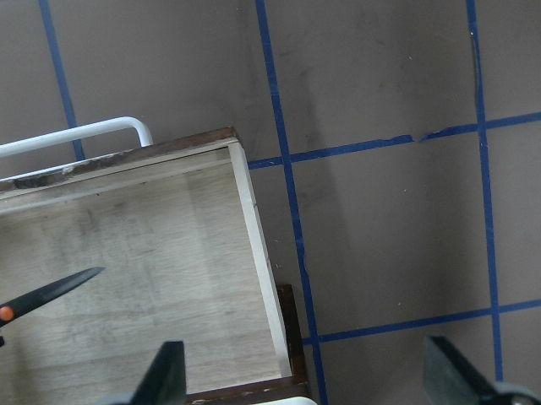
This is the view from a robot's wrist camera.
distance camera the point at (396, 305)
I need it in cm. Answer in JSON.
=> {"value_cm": 50.2}
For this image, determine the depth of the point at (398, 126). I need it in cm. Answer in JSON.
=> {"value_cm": 46.6}
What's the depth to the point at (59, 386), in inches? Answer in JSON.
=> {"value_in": 14.8}
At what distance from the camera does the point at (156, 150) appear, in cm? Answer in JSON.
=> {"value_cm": 30.8}
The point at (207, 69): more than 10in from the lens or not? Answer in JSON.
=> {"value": true}
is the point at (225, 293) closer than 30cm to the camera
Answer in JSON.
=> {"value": false}
